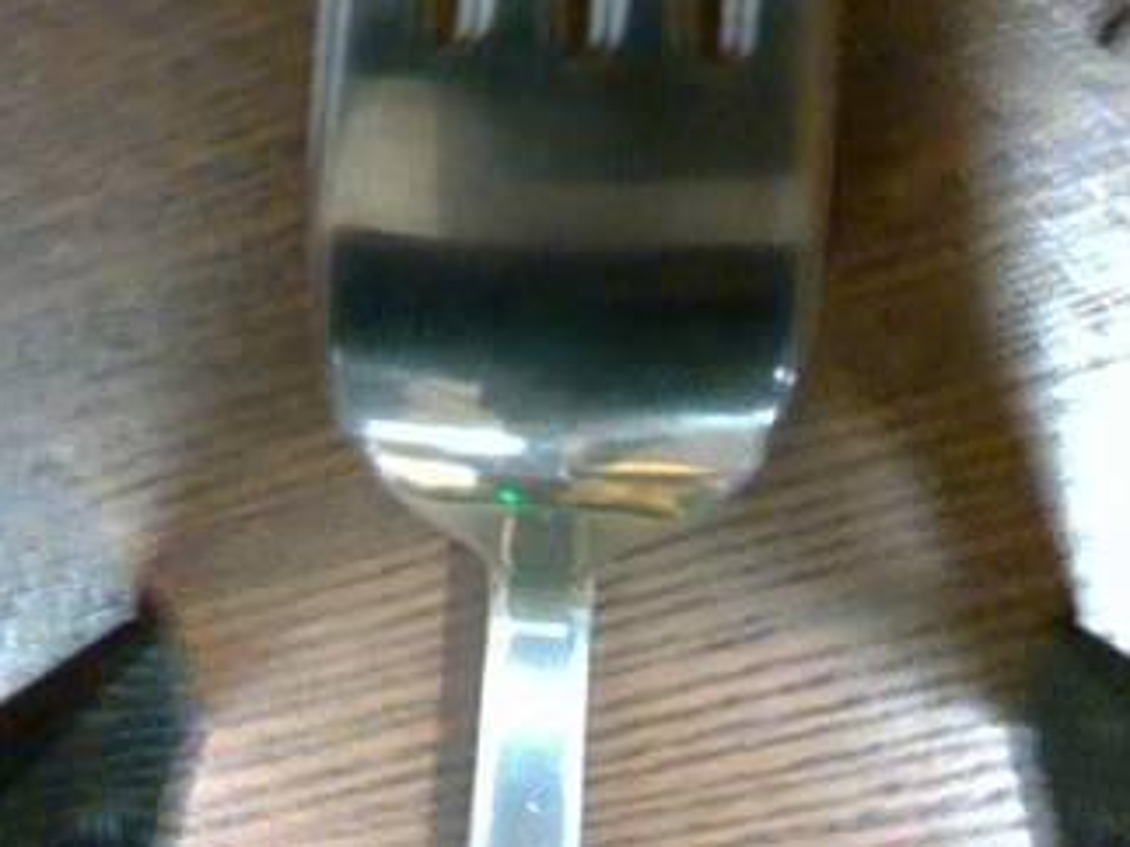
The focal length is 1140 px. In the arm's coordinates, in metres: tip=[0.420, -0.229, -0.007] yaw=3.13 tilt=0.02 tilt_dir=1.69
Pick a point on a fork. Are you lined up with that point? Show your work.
Fork: pixel (571, 176)
Spot straight below the gripper: (592, 678)
Offset right in the picture: about -0.001 m
Offset up in the picture: about 0.050 m
Picture right, in the arm's axes = (cos(yaw), sin(yaw)) = (cos(3.13), sin(3.13)) = (-1.000, 0.012)
Picture up, in the arm's axes = (-sin(yaw), cos(yaw)) = (-0.012, -1.000)
Move = offset right * picture right + offset up * picture up = -0.001 * (-1.000, 0.012) + 0.050 * (-0.012, -1.000) = (0.000, -0.050) m
Goal = tip + move = (0.420, -0.229) + (0.000, -0.050) = (0.420, -0.279) m
Length of the move = sqrt(0.000^2 + (-0.050)^2) = 0.050 m
Lined up (within 0.02 m)? 0.050 >= 0.02, so no
